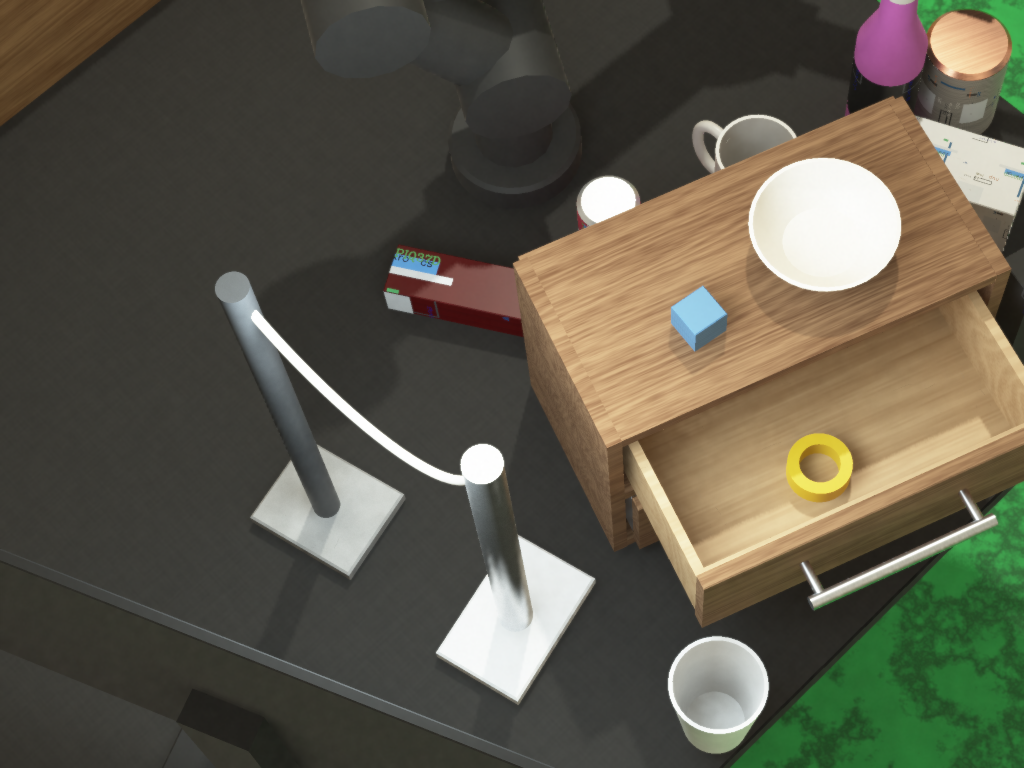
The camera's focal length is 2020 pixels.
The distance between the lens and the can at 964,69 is 5.7ft.
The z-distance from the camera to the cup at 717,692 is 5.4ft.
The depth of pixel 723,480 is 5.2ft.
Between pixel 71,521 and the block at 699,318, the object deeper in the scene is pixel 71,521.
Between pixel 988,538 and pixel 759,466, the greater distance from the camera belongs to pixel 988,538.
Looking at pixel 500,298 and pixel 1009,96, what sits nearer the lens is pixel 500,298.
